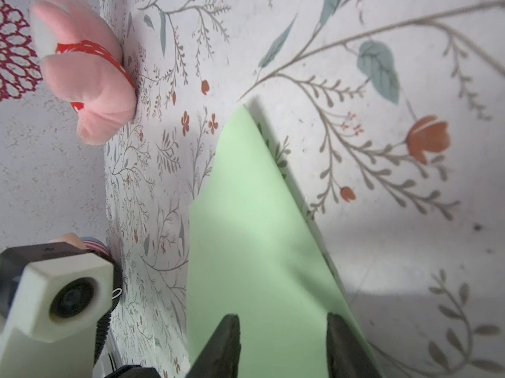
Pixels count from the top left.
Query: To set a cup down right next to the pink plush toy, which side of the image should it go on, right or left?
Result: Left.
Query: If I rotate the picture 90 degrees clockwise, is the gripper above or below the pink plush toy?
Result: Below.
